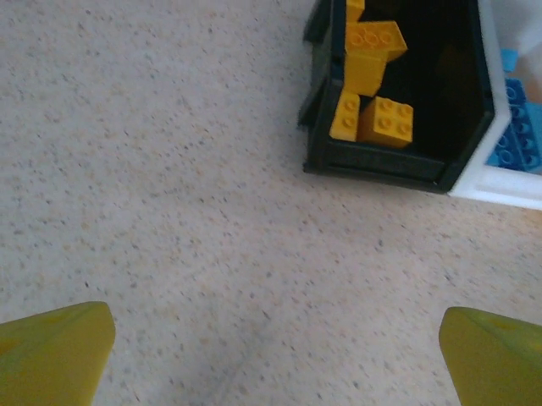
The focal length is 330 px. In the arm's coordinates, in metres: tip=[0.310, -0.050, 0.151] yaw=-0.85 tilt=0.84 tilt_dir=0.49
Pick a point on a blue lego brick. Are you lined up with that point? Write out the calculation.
Blue lego brick: pixel (509, 55)
Spot straight below the gripper: (226, 321)
Gap right in the picture ≈ 0.250 m
Gap up in the picture ≈ 0.238 m
Picture right, in the arm's axes = (cos(yaw), sin(yaw)) = (cos(-0.85), sin(-0.85)) = (0.660, -0.751)
Picture up, in the arm's axes = (-sin(yaw), cos(yaw)) = (0.751, 0.660)
Move = gap right * picture right + gap up * picture up = 0.250 * (0.660, -0.751) + 0.238 * (0.751, 0.660) = (0.344, -0.031) m
Goal = tip + move = (0.310, -0.050) + (0.344, -0.031) = (0.654, -0.081) m
Length of the move = sqrt(0.344^2 + (-0.031)^2) = 0.345 m
Lined up (within 0.02 m)? 0.345 >= 0.02, so no
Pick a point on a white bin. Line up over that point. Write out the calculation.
White bin: pixel (511, 23)
Spot straight below the gripper: (226, 321)
Gap right in the picture ≈ 0.245 m
Gap up in the picture ≈ 0.262 m
Picture right, in the arm's axes = (cos(yaw), sin(yaw)) = (cos(-0.85), sin(-0.85)) = (0.660, -0.751)
Picture up, in the arm's axes = (-sin(yaw), cos(yaw)) = (0.751, 0.660)
Move = gap right * picture right + gap up * picture up = 0.245 * (0.660, -0.751) + 0.262 * (0.751, 0.660) = (0.358, -0.011) m
Goal = tip + move = (0.310, -0.050) + (0.358, -0.011) = (0.668, -0.061) m
Length of the move = sqrt(0.358^2 + (-0.011)^2) = 0.358 m
Lined up already (within 0.02 m)? 0.358 >= 0.02, so no
